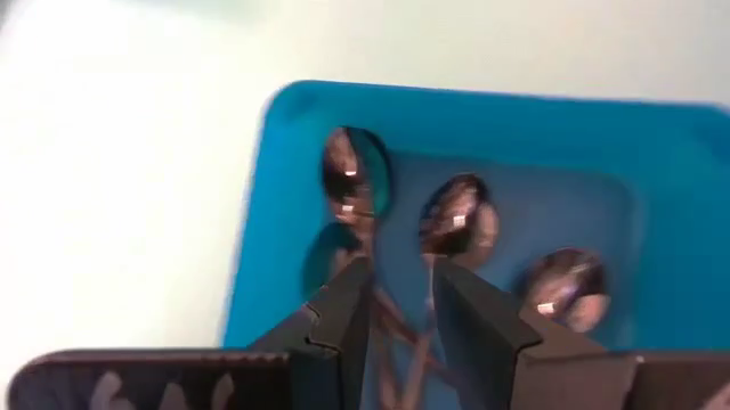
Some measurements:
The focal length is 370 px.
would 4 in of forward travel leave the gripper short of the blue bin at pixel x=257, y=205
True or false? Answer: False.
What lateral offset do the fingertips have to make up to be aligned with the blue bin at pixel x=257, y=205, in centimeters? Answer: 6.2 cm to the left.
